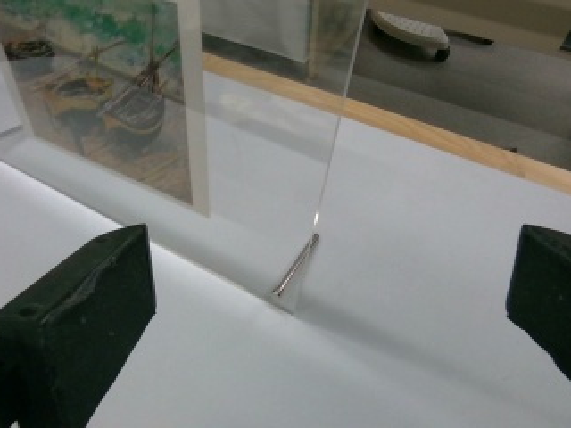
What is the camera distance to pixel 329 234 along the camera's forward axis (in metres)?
0.313

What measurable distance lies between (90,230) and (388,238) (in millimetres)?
236

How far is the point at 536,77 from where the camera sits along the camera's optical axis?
1.627m

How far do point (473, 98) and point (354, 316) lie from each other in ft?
4.985

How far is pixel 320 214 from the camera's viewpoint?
1.068 feet

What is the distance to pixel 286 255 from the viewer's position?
0.870 ft

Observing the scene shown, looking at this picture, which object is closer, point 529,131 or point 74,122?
point 74,122

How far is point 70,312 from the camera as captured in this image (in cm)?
6.2

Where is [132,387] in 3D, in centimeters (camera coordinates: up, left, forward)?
(-10.4, 9.1, 23.4)

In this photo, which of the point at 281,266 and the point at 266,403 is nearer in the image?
the point at 266,403

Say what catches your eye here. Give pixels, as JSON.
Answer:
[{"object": "metal pin", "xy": [295, 264]}]

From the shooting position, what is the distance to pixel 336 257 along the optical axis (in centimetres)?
29.9

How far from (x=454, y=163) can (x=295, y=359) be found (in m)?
0.246

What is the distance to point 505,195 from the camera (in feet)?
1.134

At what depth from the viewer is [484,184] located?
0.354 metres

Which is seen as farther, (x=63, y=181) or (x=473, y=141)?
(x=473, y=141)

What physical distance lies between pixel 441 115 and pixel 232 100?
141.6 centimetres

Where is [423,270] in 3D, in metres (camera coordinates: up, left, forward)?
(-0.043, -0.106, 0.294)
